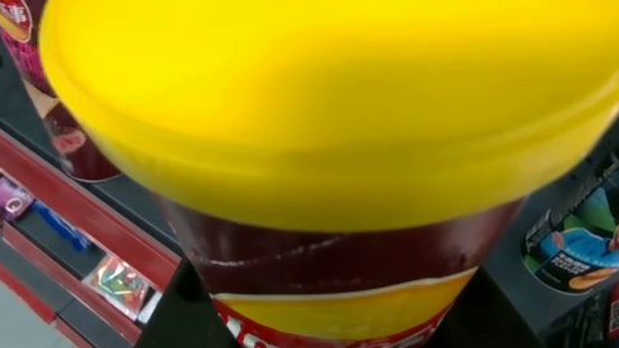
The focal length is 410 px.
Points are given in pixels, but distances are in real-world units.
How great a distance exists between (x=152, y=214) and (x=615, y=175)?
13.23 inches

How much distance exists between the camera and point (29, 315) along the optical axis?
1055 mm

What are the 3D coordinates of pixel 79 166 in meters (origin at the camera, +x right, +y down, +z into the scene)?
(-0.193, -0.006, 0.340)

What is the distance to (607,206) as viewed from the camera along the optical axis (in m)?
0.284

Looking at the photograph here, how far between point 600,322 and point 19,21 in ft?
1.103

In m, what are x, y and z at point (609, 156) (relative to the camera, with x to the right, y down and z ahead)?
(0.194, -0.011, 0.284)

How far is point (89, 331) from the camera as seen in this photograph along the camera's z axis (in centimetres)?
101.1

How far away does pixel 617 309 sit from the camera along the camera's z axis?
17.1 centimetres

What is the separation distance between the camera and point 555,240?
1.069 ft

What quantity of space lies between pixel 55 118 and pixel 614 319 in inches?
13.76

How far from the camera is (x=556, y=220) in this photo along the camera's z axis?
0.325 m

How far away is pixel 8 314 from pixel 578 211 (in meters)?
1.292

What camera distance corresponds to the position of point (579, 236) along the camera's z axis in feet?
1.007

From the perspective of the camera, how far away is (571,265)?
32.0 cm

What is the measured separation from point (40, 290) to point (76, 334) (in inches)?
6.39

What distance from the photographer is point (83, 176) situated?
0.351m

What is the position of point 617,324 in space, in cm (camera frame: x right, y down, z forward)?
(11.8, 5.8, 16.6)

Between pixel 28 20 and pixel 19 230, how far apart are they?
679 millimetres
